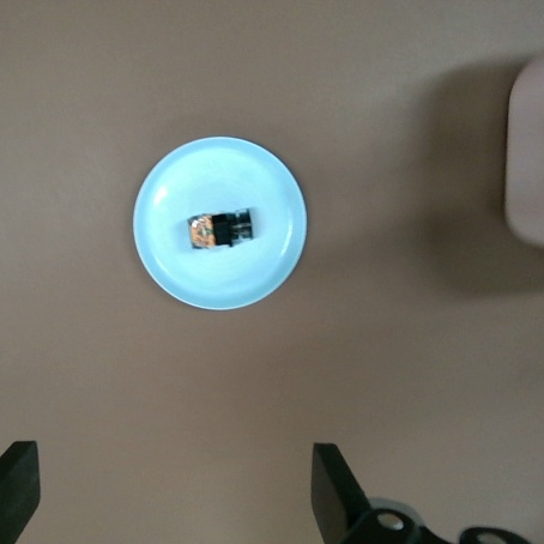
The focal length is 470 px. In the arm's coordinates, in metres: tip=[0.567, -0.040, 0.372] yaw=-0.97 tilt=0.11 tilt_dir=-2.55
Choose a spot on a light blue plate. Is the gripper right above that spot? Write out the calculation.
Light blue plate: pixel (213, 174)
Spot straight below the gripper: (196, 284)
Offset right in the picture: about 0.022 m
Offset up in the picture: about 0.120 m
Picture right, in the arm's axes = (cos(yaw), sin(yaw)) = (cos(-0.97), sin(-0.97)) = (0.565, -0.825)
Picture up, in the arm's axes = (-sin(yaw), cos(yaw)) = (0.825, 0.565)
Move = offset right * picture right + offset up * picture up = 0.022 * (0.565, -0.825) + 0.120 * (0.825, 0.565) = (0.111, 0.050) m
Goal = tip + move = (0.567, -0.040) + (0.111, 0.050) = (0.678, 0.010) m
Length of the move = sqrt(0.111^2 + 0.050^2) = 0.122 m
Lined up (within 0.02 m)? 0.122 >= 0.02, so no
